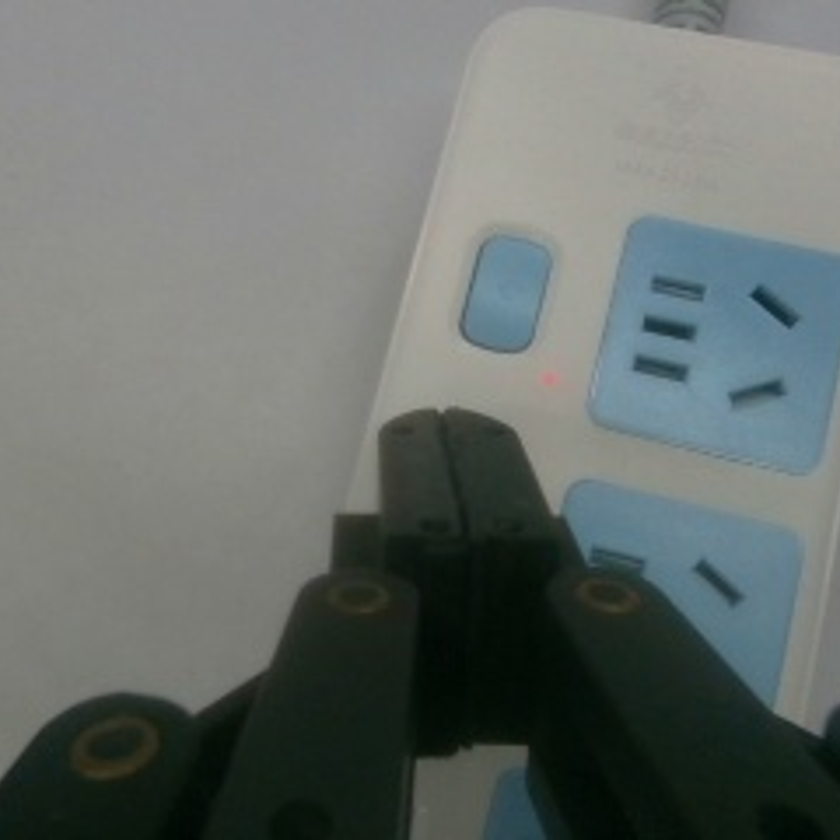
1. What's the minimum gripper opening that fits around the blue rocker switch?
0.5in
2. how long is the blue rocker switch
0.7in
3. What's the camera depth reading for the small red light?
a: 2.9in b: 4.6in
b
